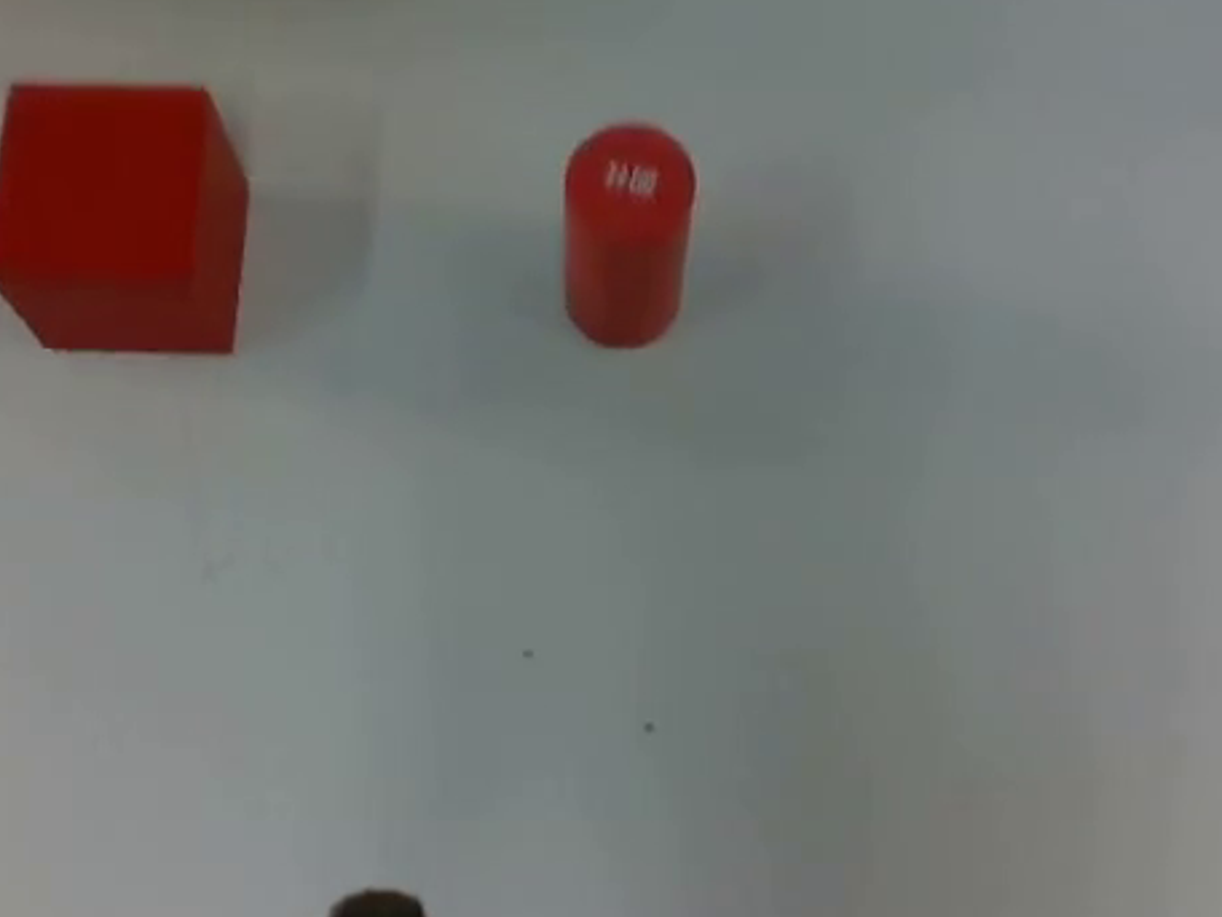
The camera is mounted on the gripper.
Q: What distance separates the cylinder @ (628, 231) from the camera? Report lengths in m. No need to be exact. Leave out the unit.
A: 0.36
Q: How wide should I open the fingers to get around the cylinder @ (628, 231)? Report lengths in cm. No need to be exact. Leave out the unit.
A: 3
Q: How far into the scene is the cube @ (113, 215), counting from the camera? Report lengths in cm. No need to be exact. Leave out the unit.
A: 38
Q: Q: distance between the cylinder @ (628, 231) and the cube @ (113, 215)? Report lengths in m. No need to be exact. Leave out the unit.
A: 0.12
